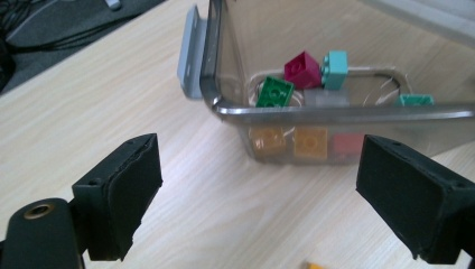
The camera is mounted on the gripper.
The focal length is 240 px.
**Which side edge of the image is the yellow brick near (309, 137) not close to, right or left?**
left

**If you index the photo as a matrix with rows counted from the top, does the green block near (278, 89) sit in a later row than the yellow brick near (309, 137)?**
no

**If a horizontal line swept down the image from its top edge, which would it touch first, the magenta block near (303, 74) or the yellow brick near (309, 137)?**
the magenta block

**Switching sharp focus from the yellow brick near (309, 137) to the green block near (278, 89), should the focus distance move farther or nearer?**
farther

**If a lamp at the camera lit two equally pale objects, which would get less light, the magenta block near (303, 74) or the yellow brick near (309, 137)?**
the magenta block

